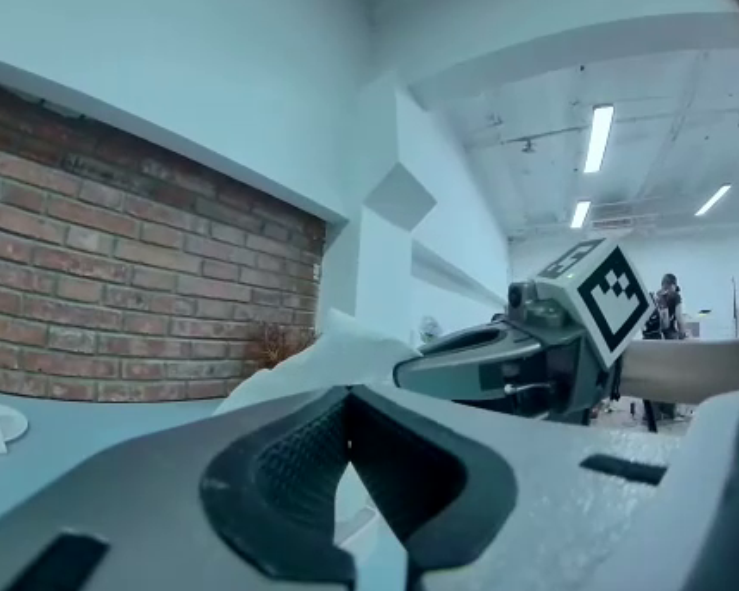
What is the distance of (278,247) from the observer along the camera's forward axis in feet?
2.881

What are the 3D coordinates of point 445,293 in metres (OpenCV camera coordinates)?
(0.705, -0.009, 2.402)

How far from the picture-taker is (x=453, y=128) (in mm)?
2436

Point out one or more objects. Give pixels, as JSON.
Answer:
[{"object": "tissue", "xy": [316, 355]}]

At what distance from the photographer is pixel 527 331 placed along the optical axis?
7.03 inches

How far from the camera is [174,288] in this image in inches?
23.39

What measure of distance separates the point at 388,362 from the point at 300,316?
0.827 meters

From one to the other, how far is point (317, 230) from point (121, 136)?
2.495 feet

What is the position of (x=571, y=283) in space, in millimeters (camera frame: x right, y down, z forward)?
(133, -5, 151)

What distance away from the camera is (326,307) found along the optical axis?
3.358 feet

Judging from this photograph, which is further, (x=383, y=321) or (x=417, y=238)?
(x=417, y=238)

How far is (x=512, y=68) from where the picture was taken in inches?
33.67

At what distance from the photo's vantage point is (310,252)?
3.322ft

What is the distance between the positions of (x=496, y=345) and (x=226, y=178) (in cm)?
84.6

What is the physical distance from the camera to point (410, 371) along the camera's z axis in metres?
0.185

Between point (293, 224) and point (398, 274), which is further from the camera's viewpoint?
point (398, 274)

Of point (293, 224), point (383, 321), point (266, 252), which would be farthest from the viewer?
point (383, 321)

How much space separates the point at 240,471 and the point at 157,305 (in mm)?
726
